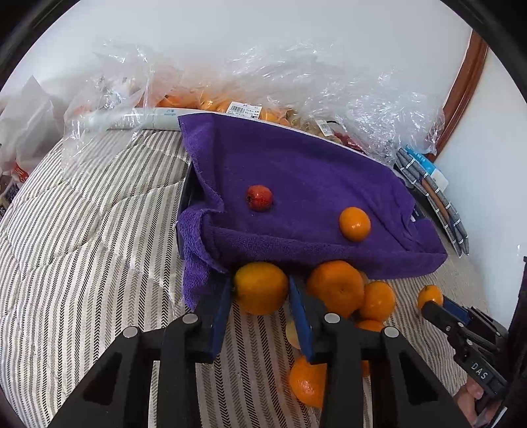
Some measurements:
(1) Horizontally in the image, is the small red fruit at (x=259, y=198) on the left or the right of the tangerine?
A: left
B: right
Solution: A
(2) If the purple-towel-lined tray at (x=329, y=250) had to go to where the small red fruit at (x=259, y=198) is, what would the move be in the camera's left/right, up/down and forward/back directions?
A: right: 4.8 cm; up: 4.1 cm; forward: 3.9 cm
B: right: 4.8 cm; down: 4.1 cm; forward: 3.9 cm
C: left: 4.8 cm; up: 4.1 cm; forward: 3.9 cm
D: left: 4.8 cm; down: 4.1 cm; forward: 3.9 cm
Solution: C
(3) Is the small red fruit at (x=259, y=198) more than 4.5 cm wide?
A: Yes
B: No
Solution: B
